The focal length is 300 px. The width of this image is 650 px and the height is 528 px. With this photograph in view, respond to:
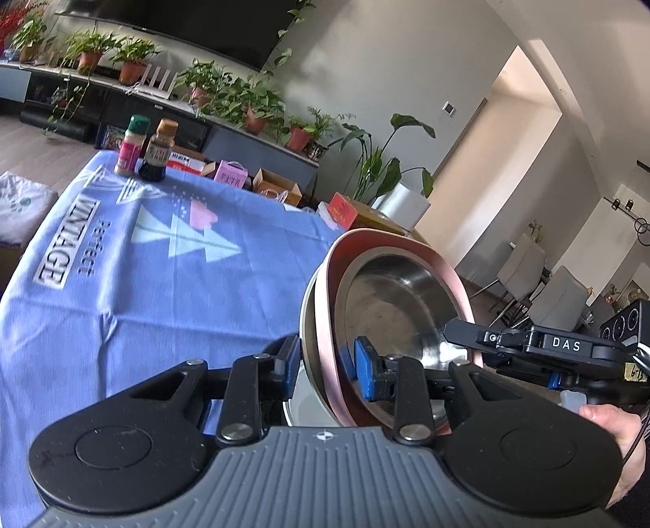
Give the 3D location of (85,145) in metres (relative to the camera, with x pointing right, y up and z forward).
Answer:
(-1.292, 0.685, 1.164)

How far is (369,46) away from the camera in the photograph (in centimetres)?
140.8

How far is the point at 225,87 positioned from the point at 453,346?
61.13 inches

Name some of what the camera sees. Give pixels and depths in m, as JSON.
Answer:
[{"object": "pink-rimmed plate", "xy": [326, 325], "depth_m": 0.131}, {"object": "round stainless-steel bowl", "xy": [400, 300], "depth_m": 0.199}, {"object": "blue printed tablecloth", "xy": [134, 252], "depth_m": 0.269}]

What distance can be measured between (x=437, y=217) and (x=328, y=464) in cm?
324.4

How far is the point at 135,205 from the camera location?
1.054 feet

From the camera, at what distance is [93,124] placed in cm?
113.9

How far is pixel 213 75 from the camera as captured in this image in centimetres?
118.8

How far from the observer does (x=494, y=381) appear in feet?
0.261

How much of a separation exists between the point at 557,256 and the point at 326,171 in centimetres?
330.8

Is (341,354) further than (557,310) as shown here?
No

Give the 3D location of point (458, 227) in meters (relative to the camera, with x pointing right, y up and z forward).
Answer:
(1.317, 0.434, 2.780)

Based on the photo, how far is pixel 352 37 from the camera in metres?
1.358

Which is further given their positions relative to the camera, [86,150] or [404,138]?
[404,138]

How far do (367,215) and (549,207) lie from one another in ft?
8.270

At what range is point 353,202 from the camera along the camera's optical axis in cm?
143.8

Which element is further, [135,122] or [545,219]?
[545,219]

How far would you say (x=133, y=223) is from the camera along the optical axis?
29.7 centimetres
